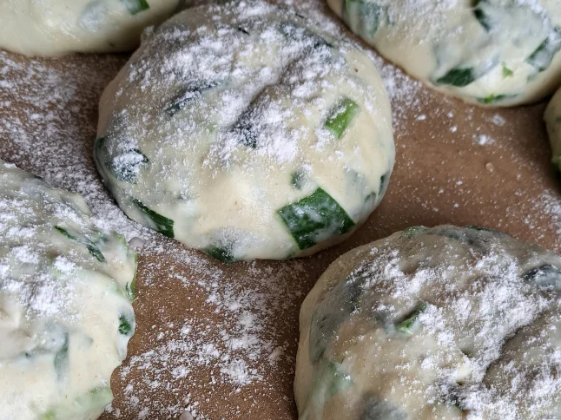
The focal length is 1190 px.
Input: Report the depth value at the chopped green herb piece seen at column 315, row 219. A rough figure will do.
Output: Roughly 12 inches from the viewpoint.
